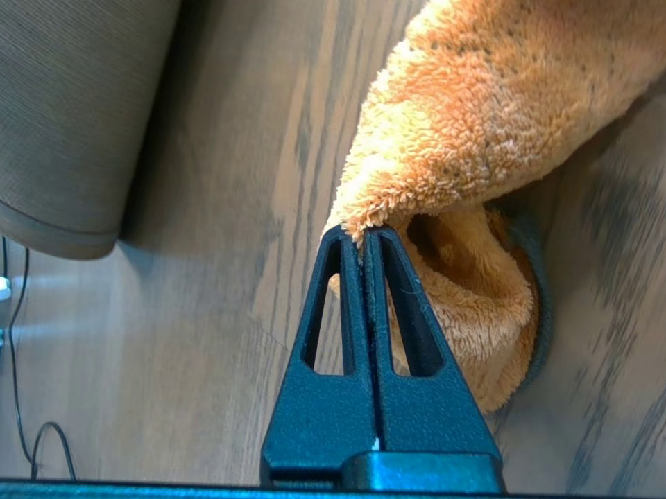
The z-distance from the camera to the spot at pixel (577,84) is 0.13 m.
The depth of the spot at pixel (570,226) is 0.16 m.
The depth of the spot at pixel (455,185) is 0.13 m.
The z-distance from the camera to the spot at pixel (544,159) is 0.13 m.
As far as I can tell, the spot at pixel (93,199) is 0.35 m from the camera.
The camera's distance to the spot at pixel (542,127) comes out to 0.13 m.
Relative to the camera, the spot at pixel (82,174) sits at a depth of 0.33 m.
